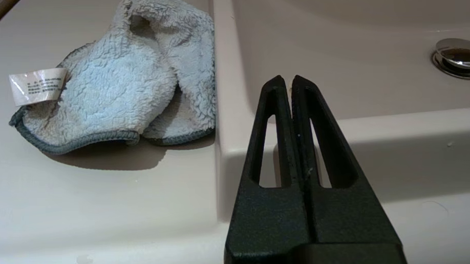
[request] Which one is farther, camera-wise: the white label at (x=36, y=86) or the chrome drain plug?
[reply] the chrome drain plug
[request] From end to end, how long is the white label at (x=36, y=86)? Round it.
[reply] 3 cm
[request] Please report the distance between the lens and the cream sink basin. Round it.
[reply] 44 cm
